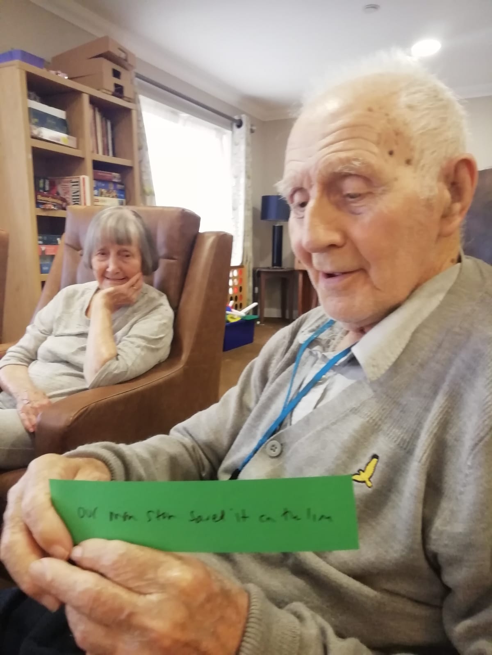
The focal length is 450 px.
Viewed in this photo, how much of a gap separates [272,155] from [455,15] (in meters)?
2.71

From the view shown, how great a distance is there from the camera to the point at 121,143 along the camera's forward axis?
3.16 metres

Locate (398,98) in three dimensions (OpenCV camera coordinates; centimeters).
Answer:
(20, -31, 60)

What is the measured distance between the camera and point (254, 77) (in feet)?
14.4

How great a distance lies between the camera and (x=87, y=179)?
108 inches

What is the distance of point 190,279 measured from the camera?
5.23 ft

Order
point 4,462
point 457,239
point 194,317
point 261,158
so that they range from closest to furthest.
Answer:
1. point 457,239
2. point 4,462
3. point 194,317
4. point 261,158

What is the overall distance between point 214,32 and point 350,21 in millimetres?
1017

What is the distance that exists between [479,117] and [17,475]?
5452 millimetres

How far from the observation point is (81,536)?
0.47 meters

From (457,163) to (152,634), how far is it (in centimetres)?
65

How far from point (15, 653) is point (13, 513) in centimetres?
19

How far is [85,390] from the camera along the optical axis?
1283mm

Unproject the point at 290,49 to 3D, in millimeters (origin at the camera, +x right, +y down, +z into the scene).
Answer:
(371, -2300, 3699)

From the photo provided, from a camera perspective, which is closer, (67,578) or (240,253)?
(67,578)

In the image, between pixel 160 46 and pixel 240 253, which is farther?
pixel 240 253

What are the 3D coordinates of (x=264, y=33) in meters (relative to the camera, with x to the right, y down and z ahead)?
(0.14, -2.25, 3.42)

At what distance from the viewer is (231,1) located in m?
2.96

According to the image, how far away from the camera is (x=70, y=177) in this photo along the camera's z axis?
2.75 m

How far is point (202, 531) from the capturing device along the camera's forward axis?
42 centimetres

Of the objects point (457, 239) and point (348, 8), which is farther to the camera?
point (348, 8)

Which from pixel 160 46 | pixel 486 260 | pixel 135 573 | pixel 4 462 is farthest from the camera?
pixel 160 46

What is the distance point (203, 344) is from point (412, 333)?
3.39 ft
